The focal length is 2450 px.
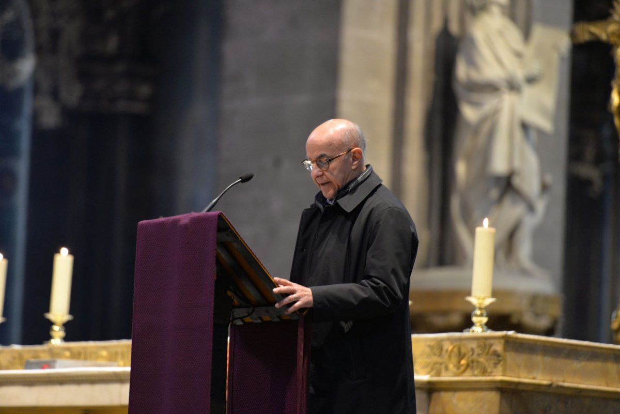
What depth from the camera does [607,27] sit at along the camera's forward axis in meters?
11.9

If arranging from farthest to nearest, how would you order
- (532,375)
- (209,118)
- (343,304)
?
(209,118) → (532,375) → (343,304)

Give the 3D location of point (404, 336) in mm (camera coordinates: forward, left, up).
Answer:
(7516, -291, -397)

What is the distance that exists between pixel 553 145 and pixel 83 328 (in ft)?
19.7

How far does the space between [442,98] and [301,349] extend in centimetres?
1203

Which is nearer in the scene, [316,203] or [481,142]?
[316,203]

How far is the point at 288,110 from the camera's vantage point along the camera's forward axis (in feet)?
62.8

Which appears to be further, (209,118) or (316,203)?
(209,118)

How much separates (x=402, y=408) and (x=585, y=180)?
66.1ft

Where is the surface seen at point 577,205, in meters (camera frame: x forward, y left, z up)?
(27.53, -3.01, 0.01)

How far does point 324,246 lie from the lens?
7.77 meters

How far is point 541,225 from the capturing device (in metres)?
18.9

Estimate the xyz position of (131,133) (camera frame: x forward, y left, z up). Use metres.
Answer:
(23.84, 1.74, 0.72)

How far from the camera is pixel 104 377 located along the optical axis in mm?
10320

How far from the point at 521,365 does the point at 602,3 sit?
683 inches

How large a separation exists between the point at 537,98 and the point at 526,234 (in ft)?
3.54

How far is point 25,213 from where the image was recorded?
22.9 m

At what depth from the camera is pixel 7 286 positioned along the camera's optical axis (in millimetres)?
22203

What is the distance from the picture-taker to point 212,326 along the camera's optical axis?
7246 mm

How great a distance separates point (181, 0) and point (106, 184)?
194 centimetres

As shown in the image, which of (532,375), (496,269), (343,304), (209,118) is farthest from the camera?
(209,118)

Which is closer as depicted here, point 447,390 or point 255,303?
point 255,303

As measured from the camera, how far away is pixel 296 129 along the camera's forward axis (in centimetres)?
1905
